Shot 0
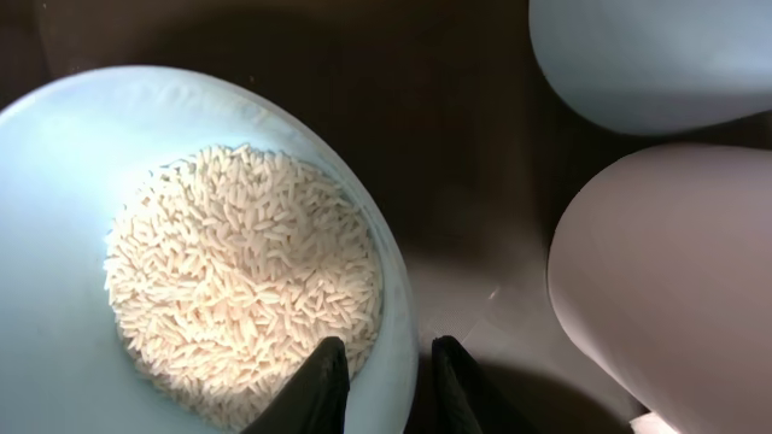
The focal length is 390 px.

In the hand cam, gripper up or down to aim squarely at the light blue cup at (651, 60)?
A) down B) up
B) up
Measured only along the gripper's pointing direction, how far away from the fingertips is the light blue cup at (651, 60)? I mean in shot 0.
15 mm
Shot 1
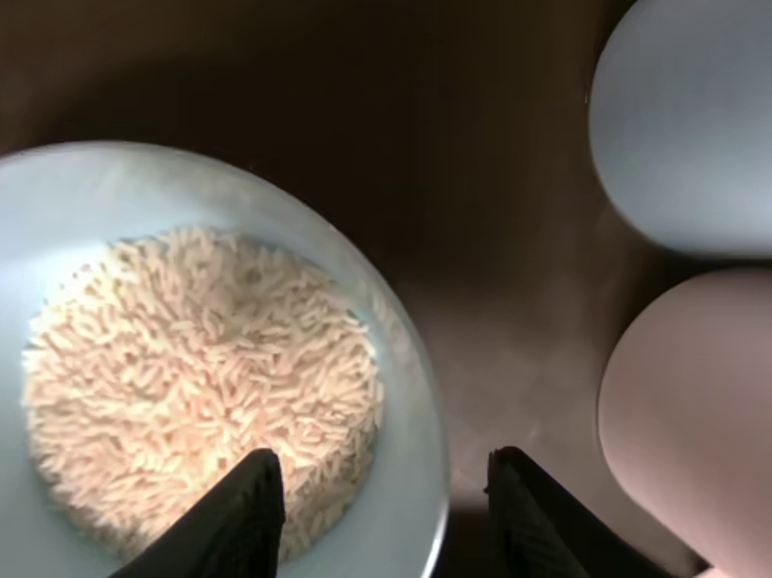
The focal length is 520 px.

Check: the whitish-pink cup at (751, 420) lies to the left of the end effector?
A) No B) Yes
A) No
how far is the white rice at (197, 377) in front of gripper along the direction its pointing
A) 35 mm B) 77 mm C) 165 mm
A) 35 mm
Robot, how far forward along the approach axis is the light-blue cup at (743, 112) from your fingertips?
19 mm
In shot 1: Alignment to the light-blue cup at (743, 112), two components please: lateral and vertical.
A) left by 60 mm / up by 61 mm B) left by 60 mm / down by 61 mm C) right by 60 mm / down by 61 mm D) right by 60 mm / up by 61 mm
D) right by 60 mm / up by 61 mm
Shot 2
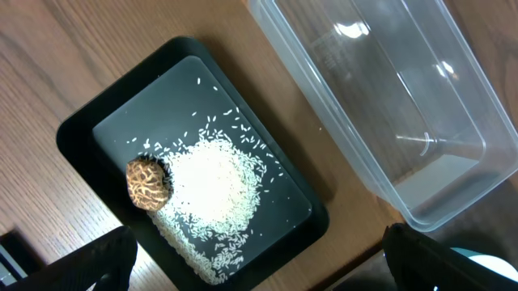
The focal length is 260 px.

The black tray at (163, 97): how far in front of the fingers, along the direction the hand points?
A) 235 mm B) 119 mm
A) 235 mm
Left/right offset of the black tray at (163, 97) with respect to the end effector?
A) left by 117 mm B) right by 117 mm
A) left by 117 mm
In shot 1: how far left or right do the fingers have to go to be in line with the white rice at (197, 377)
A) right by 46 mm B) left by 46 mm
B) left by 46 mm
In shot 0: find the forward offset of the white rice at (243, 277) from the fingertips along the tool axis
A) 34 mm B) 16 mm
A) 34 mm
